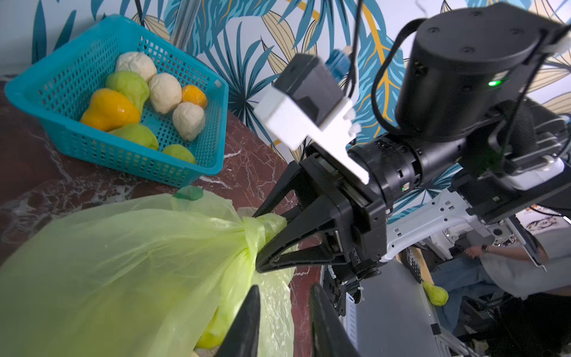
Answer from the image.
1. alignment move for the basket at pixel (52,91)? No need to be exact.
Roughly 33cm to the left and 6cm up.
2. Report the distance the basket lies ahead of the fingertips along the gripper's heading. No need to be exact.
About 25cm, forward only.
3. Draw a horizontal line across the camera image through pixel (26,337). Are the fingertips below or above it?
In the camera image, the fingertips are above pixel (26,337).
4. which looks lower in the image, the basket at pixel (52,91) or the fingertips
The fingertips are lower in the image.
